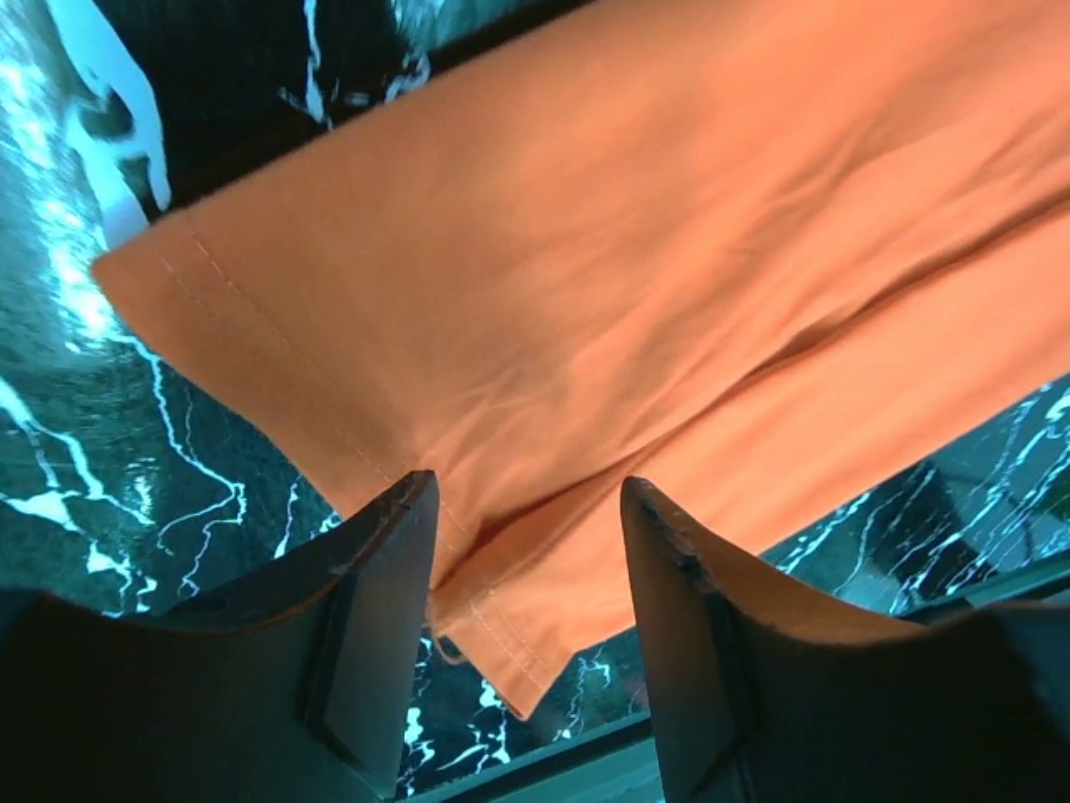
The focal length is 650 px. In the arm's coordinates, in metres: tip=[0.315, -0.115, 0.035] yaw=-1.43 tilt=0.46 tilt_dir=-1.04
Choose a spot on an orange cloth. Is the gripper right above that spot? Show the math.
Orange cloth: pixel (733, 251)
Spot straight below the gripper: (497, 438)
Gap right in the picture ≈ 0.063 m
Gap up in the picture ≈ 0.039 m
Picture right, in the arm's axes = (cos(yaw), sin(yaw)) = (cos(-1.43), sin(-1.43)) = (0.140, -0.990)
Picture up, in the arm's axes = (-sin(yaw), cos(yaw)) = (0.990, 0.140)
Move = gap right × picture right + gap up × picture up = 0.063 × (0.140, -0.990) + 0.039 × (0.990, 0.140) = (0.047, -0.057) m
New position = tip + move = (0.315, -0.115) + (0.047, -0.057) = (0.362, -0.172) m
Length of the move = √(0.047² + (-0.057)²) = 0.074 m
Lined up (within 0.02 m)? 0.074 ≥ 0.02, so no
